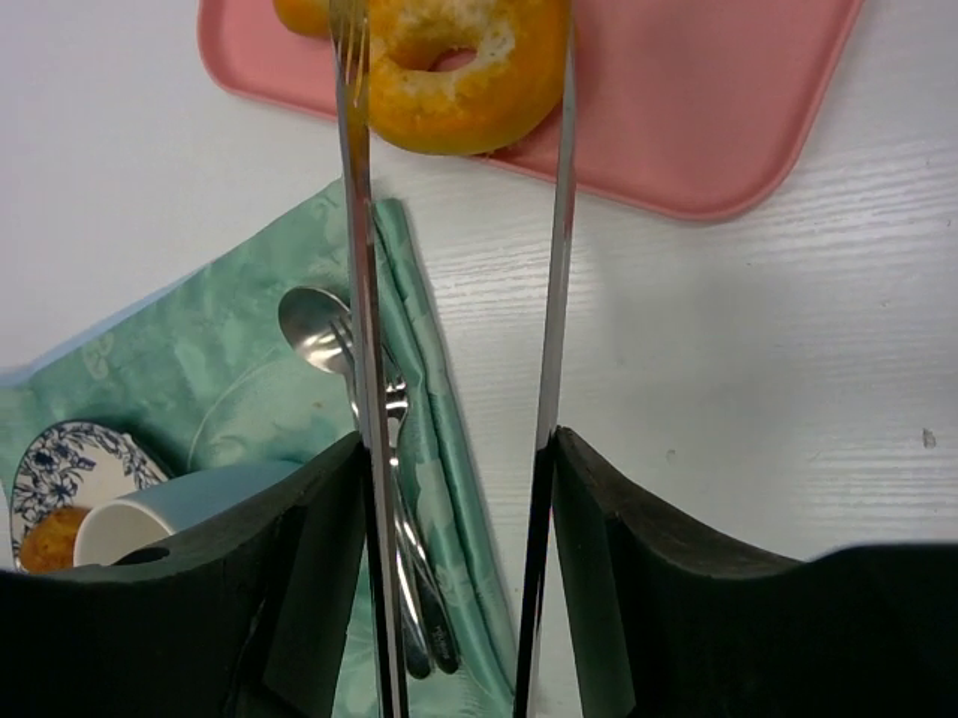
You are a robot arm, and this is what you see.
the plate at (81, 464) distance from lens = 40.7cm
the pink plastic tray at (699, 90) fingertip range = 17.2cm
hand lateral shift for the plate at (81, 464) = left 27.3cm
